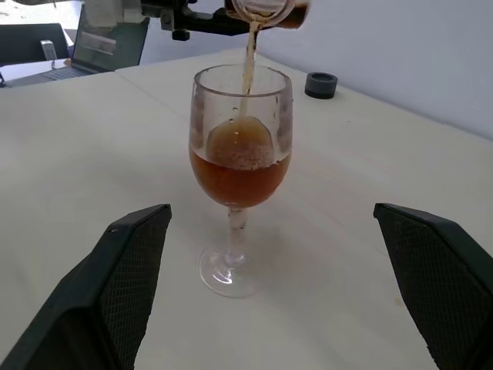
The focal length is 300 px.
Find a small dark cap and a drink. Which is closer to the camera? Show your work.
Small dark cap: pixel (320, 85), depth ≈ 62.2 cm
Drink: pixel (236, 171), depth ≈ 18.8 cm
Compare the depths: 18.8 < 62.2
Closer to the camera: drink
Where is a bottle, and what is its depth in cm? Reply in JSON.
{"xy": [280, 13], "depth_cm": 18.9}
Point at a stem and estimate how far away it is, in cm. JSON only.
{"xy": [235, 258], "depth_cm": 29.3}
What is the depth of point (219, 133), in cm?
18.2
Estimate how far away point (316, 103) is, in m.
0.618
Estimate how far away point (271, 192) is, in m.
0.211
